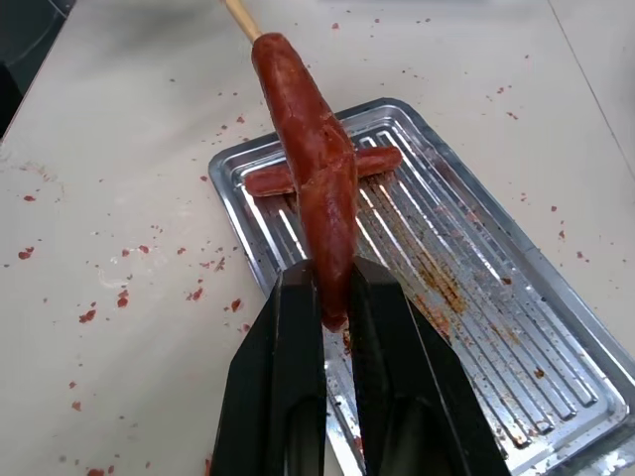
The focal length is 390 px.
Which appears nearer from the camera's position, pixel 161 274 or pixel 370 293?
pixel 370 293

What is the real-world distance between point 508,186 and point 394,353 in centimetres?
20.3

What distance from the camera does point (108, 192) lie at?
22.8 centimetres

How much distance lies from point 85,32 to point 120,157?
0.447 feet

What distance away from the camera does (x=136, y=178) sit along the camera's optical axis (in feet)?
0.763

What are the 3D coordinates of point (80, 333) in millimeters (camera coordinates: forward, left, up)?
(187, 111, -47)

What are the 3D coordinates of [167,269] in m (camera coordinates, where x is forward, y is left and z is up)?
(0.204, 0.075, -0.017)

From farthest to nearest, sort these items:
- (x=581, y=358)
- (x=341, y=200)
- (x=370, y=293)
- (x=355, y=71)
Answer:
1. (x=355, y=71)
2. (x=581, y=358)
3. (x=341, y=200)
4. (x=370, y=293)

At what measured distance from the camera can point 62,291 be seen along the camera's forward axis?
19.7 cm

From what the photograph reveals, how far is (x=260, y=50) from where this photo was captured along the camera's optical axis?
0.412 feet

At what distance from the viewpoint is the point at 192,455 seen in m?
0.163

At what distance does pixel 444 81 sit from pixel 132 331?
0.254 m

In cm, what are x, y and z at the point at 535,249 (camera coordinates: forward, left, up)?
(19.8, -11.4, -0.7)

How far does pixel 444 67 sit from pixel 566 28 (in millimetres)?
118

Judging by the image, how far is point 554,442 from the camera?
16.3cm

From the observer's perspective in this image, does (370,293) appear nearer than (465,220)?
Yes

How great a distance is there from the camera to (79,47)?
29.2 cm

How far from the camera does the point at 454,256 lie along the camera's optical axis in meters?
0.205

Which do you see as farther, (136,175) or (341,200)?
(136,175)

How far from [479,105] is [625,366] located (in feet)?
0.576

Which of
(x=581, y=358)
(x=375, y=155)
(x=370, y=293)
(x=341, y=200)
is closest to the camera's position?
(x=370, y=293)

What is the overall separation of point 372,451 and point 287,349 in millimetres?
25

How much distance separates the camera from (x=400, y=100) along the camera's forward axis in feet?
0.832
